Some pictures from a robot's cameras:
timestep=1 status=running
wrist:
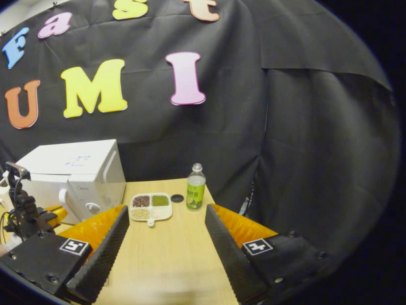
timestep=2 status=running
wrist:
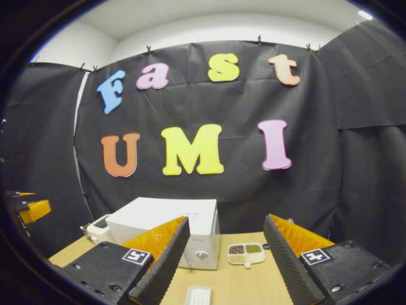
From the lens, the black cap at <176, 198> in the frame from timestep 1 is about 60 centimetres away.
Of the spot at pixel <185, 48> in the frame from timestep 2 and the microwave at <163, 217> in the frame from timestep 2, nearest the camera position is the microwave at <163, 217> in the frame from timestep 2.
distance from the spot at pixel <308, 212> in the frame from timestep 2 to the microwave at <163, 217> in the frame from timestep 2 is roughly 85 centimetres
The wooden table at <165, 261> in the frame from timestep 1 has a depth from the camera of 33 centimetres.
